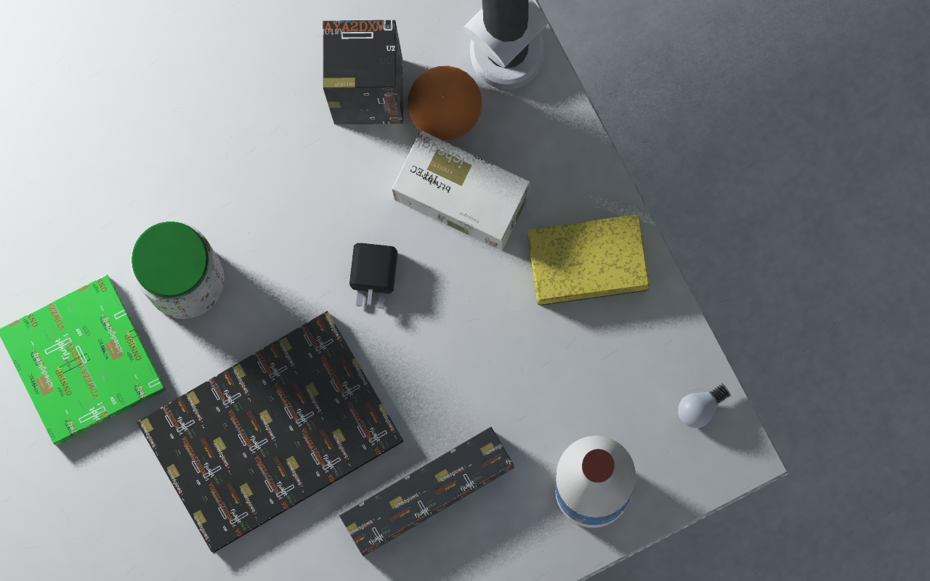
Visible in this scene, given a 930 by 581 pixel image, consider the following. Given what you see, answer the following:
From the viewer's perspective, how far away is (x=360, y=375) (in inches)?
137.08

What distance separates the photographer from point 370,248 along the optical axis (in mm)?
3483

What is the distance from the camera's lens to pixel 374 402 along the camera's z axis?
3478 millimetres

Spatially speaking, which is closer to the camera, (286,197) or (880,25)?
(286,197)

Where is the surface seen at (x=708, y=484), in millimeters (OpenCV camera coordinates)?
(246, 196, 3478)

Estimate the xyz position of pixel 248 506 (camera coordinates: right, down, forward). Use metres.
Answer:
(-0.218, 0.218, 3.466)

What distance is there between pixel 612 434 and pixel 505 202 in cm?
26.2

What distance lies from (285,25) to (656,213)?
774mm

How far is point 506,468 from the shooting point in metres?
3.446

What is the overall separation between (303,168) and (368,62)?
220mm

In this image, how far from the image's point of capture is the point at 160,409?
348.1 centimetres

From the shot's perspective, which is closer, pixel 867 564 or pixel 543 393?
pixel 543 393

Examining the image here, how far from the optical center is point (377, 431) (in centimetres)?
347.4

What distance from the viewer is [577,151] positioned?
352.7 centimetres

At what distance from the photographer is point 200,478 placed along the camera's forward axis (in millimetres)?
3471

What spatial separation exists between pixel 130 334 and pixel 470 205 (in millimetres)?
371
